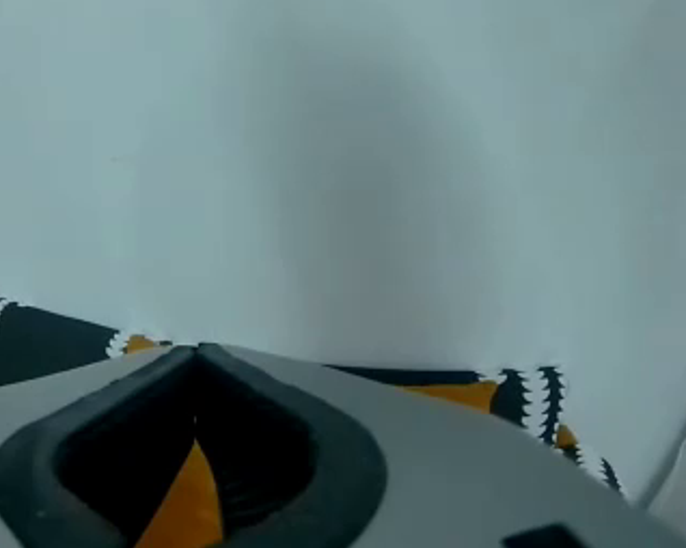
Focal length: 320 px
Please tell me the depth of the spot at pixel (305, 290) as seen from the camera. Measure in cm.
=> approximately 54.0 centimetres
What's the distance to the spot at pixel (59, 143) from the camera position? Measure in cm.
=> approximately 45.8 centimetres
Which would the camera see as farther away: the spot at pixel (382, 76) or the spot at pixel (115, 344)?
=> the spot at pixel (115, 344)
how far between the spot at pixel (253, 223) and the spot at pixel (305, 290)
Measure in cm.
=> approximately 13.5 centimetres
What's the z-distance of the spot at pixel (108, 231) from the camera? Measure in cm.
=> approximately 52.1 centimetres
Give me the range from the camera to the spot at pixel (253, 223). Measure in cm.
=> approximately 50.7 centimetres
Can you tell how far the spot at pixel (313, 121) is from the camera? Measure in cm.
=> approximately 45.2 centimetres
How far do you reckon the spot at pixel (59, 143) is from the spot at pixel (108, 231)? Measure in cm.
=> approximately 23.4 centimetres
